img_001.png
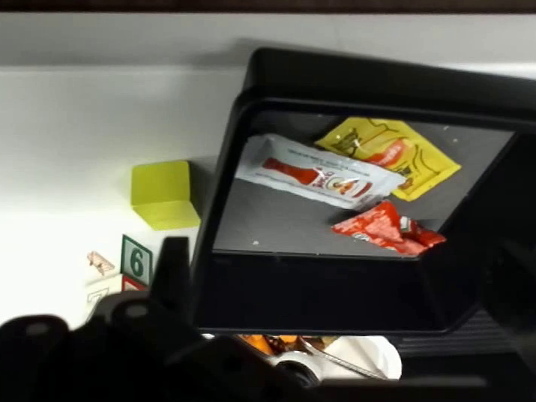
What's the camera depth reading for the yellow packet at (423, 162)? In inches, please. 10.6 inches
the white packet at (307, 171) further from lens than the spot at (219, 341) Yep
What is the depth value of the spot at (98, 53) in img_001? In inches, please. 9.3 inches
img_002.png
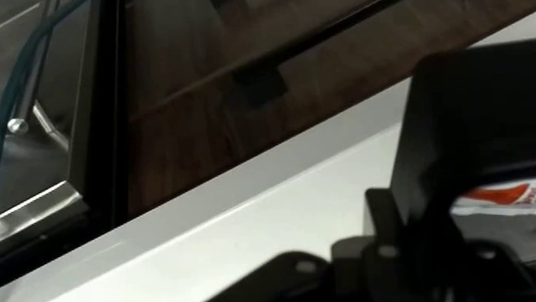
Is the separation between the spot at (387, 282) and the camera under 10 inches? Yep
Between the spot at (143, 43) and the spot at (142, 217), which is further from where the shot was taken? The spot at (143, 43)
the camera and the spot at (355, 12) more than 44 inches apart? Nope
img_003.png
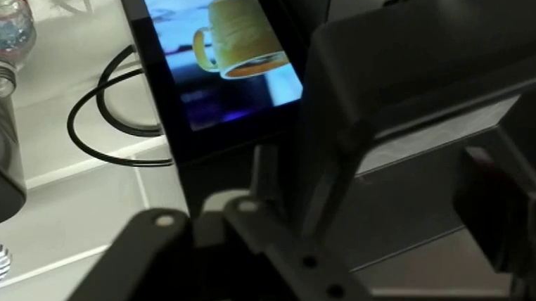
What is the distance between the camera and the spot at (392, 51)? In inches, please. 6.3 inches
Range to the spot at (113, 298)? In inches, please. 3.7 inches
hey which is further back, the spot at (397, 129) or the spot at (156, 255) The spot at (397, 129)
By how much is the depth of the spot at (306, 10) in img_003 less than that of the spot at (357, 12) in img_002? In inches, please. 7.8 inches
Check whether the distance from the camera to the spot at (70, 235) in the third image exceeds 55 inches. Nope
